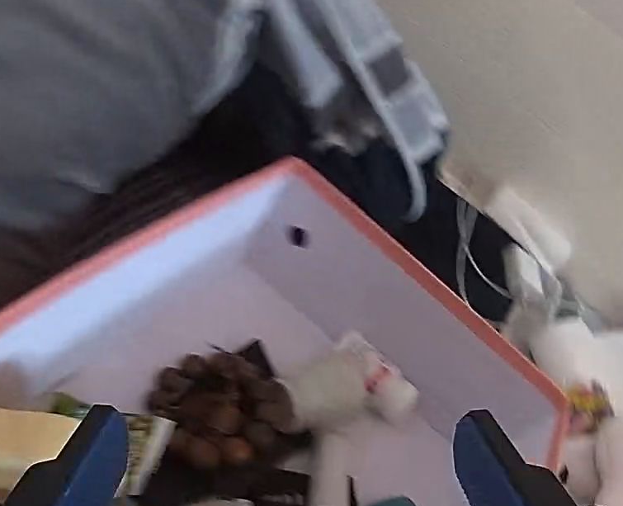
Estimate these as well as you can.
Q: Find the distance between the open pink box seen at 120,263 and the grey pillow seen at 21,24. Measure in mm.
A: 148 mm
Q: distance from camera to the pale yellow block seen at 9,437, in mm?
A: 200 mm
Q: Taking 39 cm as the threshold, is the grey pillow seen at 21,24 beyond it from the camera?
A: no
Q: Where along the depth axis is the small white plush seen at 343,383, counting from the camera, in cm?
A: 37.9 cm
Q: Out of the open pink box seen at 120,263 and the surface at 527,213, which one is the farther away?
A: the surface at 527,213
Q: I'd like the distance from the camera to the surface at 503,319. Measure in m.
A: 0.580 m
